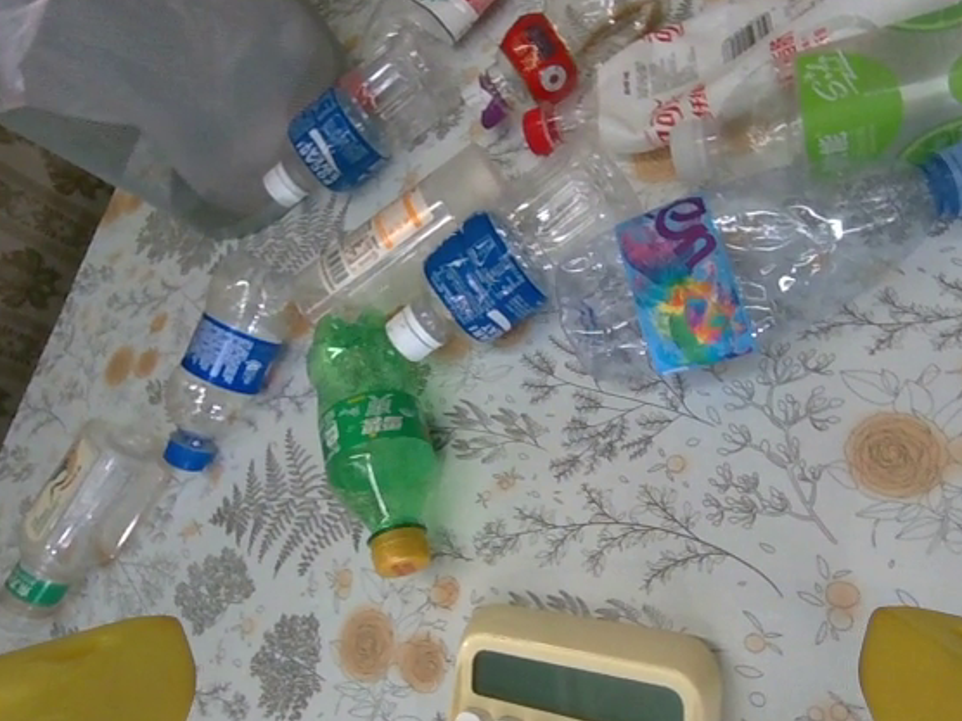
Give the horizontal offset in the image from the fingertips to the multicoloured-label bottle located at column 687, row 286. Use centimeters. right: 7.9 cm
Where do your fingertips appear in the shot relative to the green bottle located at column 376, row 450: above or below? below
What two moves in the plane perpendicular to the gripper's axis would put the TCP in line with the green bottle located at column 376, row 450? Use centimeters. left: 7.5 cm, down: 11.0 cm
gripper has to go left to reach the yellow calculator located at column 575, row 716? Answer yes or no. no
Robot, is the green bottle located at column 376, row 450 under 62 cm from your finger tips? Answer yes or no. yes
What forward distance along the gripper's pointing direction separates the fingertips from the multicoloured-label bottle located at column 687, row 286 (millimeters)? approx. 235 mm
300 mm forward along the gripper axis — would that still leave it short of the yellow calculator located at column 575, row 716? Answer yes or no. no
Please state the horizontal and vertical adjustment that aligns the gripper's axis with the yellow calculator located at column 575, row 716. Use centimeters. right: 2.5 cm, down: 18.6 cm
